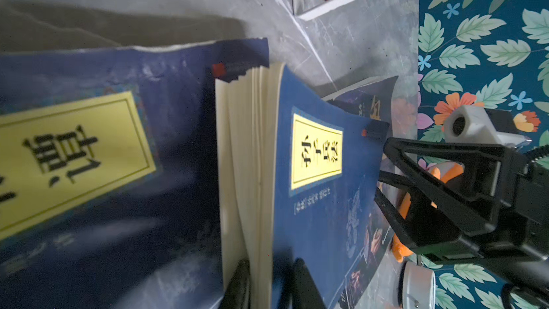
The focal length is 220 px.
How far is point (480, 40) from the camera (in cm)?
44.5
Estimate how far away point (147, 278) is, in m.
0.091
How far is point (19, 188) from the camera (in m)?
0.061
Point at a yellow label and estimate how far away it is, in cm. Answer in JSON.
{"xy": [49, 157], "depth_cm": 6.5}
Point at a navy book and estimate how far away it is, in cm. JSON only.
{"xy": [95, 249], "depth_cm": 7.7}
